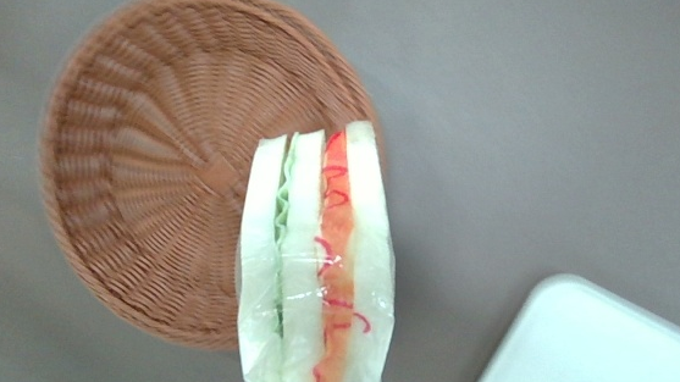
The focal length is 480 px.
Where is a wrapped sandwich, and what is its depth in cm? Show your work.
Pixel: (315, 314)
Endpoints: (238, 326), (393, 326)
Apparent span = 393 - 238 = 155 px
Real span ≈ 4.9 cm
Depth = focal length * real span / apparent span = 480 * 4.9 / 155 = 15.2 cm
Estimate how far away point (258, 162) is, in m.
0.19
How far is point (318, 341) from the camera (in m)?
0.14
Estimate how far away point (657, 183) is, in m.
0.40
